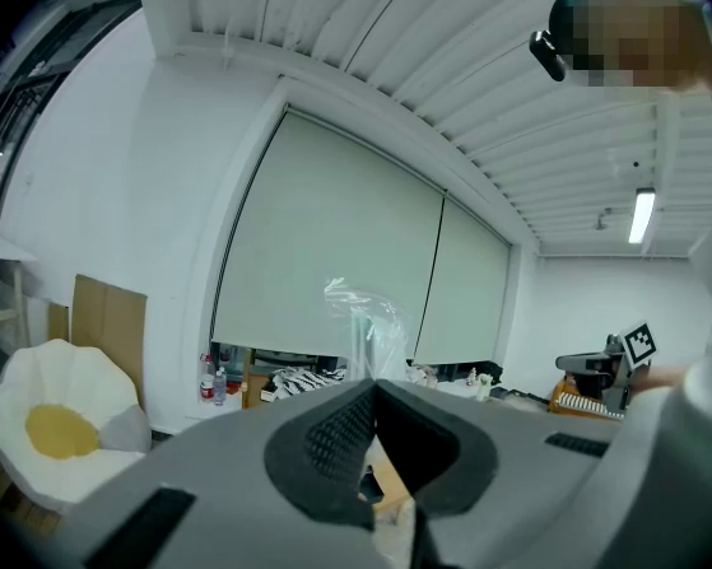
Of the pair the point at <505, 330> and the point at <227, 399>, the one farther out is the point at <505, 330>.
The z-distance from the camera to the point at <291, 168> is 1.30 meters.
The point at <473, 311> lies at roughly 2.24 meters from the camera.
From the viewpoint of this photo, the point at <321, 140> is 1.37 meters away.
